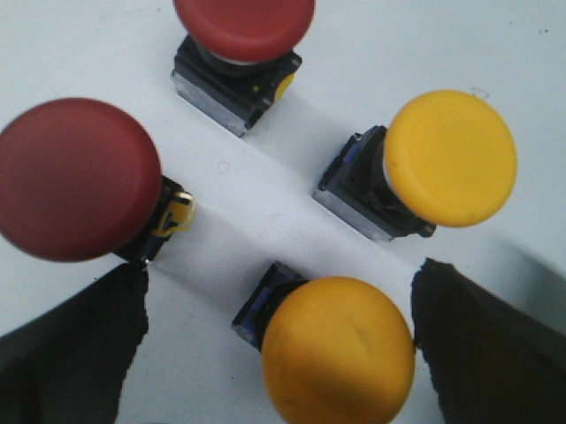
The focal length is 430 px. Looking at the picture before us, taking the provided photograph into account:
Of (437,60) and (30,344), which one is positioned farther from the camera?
(437,60)

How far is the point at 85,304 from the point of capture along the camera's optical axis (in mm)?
87

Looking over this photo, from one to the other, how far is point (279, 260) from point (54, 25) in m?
0.13

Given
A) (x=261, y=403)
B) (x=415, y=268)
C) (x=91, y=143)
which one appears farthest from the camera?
(x=415, y=268)

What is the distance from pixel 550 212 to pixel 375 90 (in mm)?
102

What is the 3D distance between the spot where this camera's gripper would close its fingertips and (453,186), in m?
0.06

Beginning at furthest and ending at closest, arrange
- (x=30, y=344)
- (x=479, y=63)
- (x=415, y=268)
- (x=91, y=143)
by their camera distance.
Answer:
(x=479, y=63), (x=415, y=268), (x=91, y=143), (x=30, y=344)

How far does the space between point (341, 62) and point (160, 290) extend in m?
0.13

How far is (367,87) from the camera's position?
201 millimetres

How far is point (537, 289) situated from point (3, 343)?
0.682 ft

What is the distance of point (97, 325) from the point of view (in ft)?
0.28

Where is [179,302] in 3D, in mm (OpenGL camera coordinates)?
(-41, -43, -172)

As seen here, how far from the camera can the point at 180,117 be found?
183 mm

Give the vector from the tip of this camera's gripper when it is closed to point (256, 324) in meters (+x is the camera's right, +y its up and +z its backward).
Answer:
(-0.009, -0.012, -0.035)

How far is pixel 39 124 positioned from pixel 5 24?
0.350ft

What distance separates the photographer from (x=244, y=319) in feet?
0.52

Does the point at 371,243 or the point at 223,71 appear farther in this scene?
the point at 371,243

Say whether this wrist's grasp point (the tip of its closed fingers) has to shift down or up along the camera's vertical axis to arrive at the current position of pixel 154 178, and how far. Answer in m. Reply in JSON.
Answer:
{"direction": "up", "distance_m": 0.037}

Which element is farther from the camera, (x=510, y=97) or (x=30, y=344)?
(x=510, y=97)

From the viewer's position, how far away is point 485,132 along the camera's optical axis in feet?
0.40

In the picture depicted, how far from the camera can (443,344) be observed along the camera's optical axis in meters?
0.10

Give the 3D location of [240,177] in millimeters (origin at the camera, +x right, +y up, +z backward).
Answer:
(-18, 7, -184)

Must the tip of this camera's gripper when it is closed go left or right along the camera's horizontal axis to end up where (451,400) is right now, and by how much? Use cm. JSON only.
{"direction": "right", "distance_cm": 3.8}

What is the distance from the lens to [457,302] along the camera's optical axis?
0.09 m

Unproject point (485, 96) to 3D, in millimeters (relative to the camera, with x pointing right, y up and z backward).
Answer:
(97, 47, -212)

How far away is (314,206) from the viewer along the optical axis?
0.19 meters

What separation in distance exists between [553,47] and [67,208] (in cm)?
23.7
